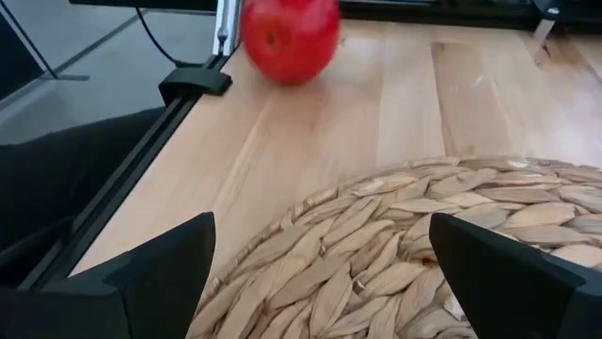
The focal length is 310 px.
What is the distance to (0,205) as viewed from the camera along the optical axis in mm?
403

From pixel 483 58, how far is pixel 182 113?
11.06 inches

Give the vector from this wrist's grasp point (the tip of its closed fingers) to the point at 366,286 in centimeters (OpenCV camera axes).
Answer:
(1.9, 3.4, 2.6)

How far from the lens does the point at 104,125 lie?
48.9 cm

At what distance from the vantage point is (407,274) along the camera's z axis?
13.9 centimetres

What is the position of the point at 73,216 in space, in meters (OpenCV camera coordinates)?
(-0.136, 0.027, 0.180)

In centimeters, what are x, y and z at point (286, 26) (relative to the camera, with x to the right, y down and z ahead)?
(-1.0, -10.5, 22.1)

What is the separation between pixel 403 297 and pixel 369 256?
0.023 meters

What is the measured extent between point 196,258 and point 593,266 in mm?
173

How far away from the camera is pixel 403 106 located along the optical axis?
0.787 feet

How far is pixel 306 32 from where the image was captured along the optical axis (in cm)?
22.3

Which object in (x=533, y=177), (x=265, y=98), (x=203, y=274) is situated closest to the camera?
(x=203, y=274)

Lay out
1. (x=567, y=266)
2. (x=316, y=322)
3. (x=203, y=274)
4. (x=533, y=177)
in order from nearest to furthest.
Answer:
(x=567, y=266) → (x=203, y=274) → (x=316, y=322) → (x=533, y=177)

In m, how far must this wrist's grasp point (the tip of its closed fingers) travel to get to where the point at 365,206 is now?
0.062

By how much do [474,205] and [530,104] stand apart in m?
0.137

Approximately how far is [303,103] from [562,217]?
0.592 ft

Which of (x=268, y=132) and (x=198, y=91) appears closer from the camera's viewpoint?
(x=268, y=132)

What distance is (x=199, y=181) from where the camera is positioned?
19.4 cm

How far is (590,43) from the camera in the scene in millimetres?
297

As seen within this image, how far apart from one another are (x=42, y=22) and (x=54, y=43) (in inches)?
18.33

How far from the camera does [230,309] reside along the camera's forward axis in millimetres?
129

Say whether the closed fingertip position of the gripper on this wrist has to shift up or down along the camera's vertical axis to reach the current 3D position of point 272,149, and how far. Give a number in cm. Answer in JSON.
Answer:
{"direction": "up", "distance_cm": 3.3}

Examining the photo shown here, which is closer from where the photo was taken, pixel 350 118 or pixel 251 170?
pixel 251 170

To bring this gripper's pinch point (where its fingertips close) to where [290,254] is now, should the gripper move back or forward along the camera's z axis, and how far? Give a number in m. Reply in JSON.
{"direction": "forward", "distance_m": 0.038}

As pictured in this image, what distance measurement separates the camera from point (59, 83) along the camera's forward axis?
1767mm

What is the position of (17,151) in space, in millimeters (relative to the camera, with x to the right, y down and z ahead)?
(-425, -29, 452)
